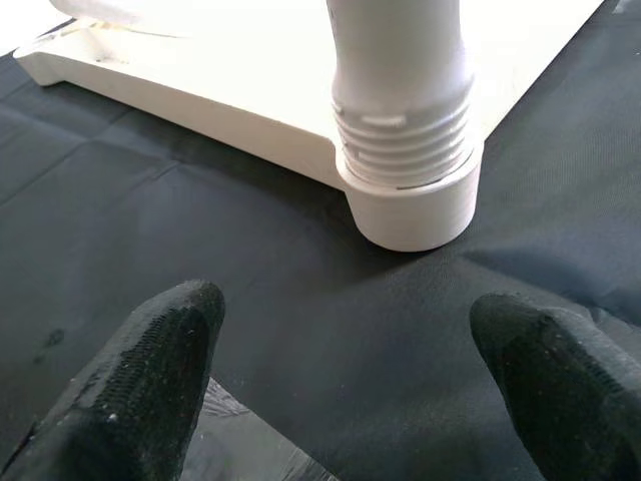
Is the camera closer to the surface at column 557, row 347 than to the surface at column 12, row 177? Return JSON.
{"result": true}

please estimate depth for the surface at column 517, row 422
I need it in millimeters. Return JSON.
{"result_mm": 82}

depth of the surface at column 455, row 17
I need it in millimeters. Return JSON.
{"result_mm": 89}

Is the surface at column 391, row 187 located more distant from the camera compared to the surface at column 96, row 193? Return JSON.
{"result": false}

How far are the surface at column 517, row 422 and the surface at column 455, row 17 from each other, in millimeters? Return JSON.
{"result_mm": 87}

